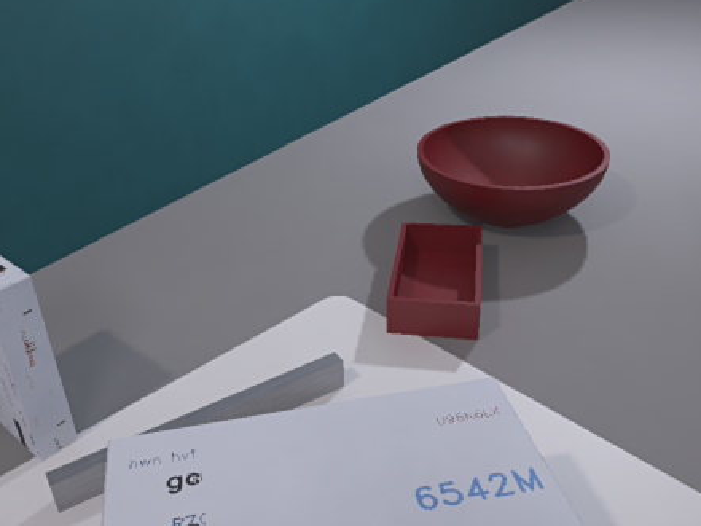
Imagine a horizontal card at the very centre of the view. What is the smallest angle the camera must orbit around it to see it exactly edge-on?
Roughly 31 deg.
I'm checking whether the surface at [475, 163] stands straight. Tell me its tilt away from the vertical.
Roughly 45 deg.
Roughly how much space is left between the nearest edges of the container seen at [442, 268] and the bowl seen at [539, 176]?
Roughly 1.2 cm.
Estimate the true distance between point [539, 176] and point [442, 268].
Roughly 13.7 cm.
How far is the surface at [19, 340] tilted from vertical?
Roughly 0 deg.
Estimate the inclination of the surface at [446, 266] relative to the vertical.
Roughly 90 deg.
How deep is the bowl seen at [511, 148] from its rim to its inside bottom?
Roughly 4.2 cm.
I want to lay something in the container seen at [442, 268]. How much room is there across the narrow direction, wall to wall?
Roughly 4.4 cm.
